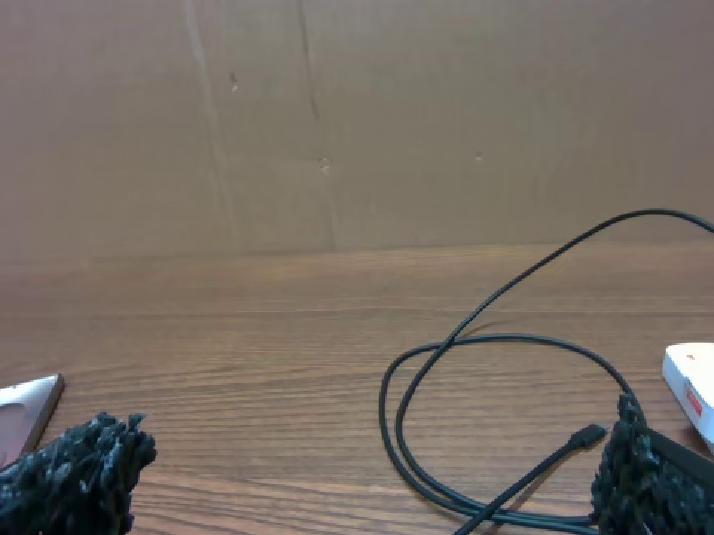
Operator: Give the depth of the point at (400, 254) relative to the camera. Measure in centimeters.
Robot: Approx. 62.3 cm
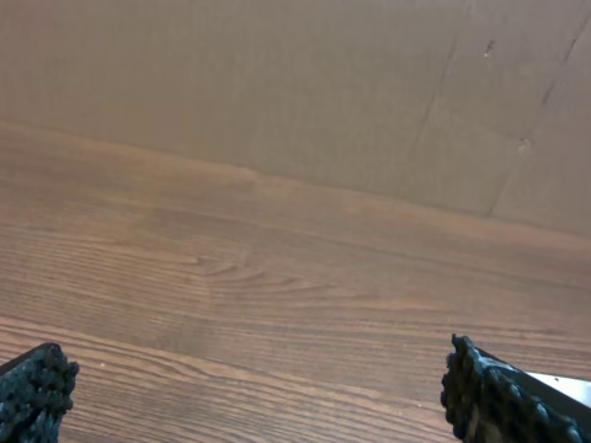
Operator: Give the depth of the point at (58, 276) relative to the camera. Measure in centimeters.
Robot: Approx. 33.6 cm
